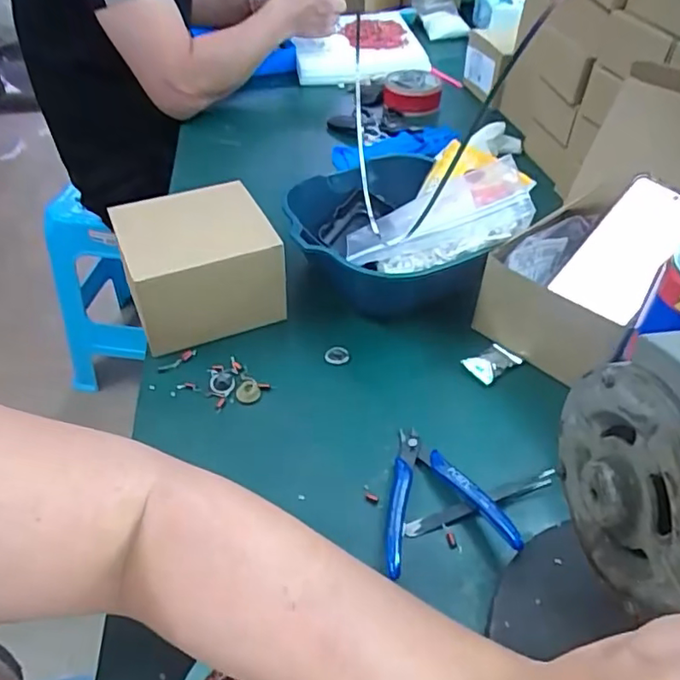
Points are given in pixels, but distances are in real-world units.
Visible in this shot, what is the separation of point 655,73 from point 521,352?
256 millimetres

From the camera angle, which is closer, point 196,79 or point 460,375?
point 460,375

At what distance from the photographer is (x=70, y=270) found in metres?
1.238

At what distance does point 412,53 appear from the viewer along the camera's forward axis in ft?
3.427

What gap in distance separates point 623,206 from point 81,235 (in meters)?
1.018

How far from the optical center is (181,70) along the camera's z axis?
2.651 feet

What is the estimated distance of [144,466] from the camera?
0.302 meters

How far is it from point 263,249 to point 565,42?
0.459 m

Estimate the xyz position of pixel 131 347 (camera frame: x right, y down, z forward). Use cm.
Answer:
(-49.0, 1.7, 136.6)

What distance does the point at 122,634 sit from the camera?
34.3 centimetres

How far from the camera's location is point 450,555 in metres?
0.401

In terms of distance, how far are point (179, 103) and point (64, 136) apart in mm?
288

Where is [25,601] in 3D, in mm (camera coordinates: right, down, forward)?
(-144, 119, 266)

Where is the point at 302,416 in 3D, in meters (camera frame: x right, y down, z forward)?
(-0.032, 0.065, 0.499)

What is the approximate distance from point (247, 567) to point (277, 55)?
100.7 cm

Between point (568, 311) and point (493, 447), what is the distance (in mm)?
129

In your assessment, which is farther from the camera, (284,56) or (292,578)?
(284,56)

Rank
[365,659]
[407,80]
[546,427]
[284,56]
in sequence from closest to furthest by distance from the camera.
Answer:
[365,659] < [546,427] < [407,80] < [284,56]

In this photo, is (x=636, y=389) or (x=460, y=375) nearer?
(x=636, y=389)

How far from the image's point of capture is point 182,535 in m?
0.279

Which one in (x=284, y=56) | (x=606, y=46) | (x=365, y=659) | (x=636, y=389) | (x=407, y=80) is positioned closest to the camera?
(x=365, y=659)

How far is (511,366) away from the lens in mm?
527

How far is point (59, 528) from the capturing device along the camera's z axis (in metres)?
0.256
